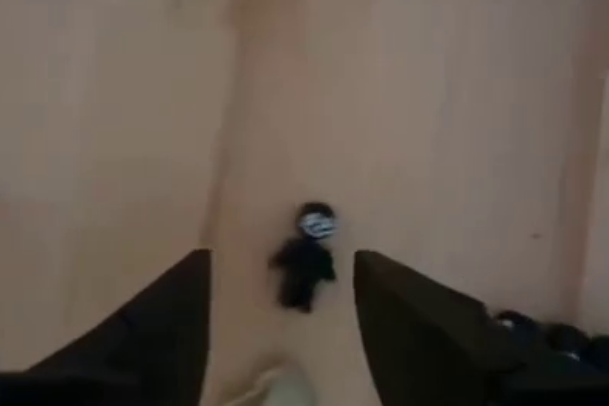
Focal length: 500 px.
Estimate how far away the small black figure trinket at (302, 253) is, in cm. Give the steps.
Actual span ≈ 3.4 cm
Endpoints: (302, 206), (302, 311)
Span in pixels = 311 - 206 = 105 px
Distance = focal length · actual span / span in pixels = 500 · 3.4 / 105 = 16.2 cm
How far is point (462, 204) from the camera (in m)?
0.173
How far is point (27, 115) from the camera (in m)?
0.155
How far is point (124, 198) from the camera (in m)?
0.158
